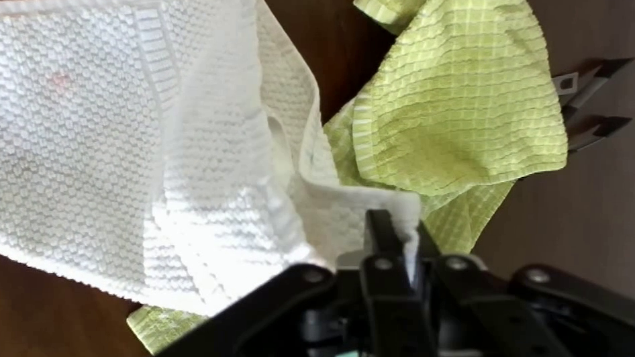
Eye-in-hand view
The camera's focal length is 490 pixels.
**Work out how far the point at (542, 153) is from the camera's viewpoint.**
0.452 metres

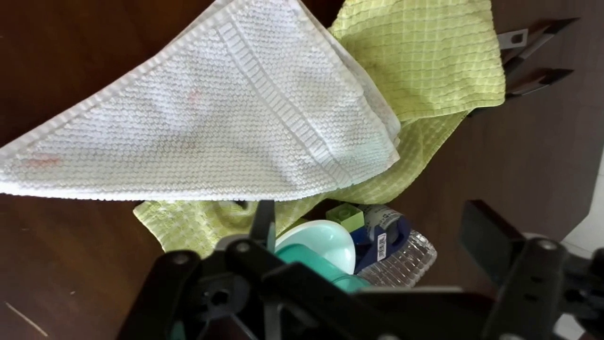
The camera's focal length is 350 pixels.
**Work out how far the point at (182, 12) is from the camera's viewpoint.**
0.264 metres

